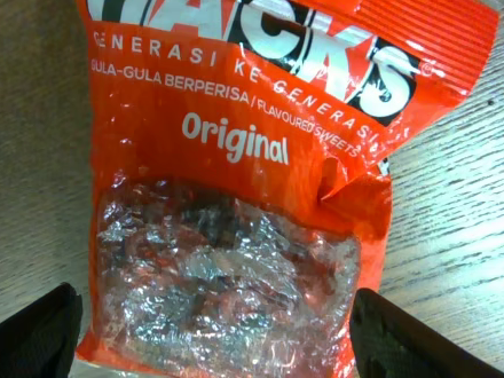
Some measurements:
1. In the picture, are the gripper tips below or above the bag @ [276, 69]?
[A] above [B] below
B
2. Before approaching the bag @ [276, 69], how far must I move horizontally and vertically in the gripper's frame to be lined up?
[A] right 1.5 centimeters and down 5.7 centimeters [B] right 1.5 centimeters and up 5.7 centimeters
B
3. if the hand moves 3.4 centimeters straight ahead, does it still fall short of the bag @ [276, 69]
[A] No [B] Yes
A
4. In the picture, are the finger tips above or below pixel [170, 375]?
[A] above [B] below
A
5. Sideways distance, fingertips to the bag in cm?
right 1.5 centimeters
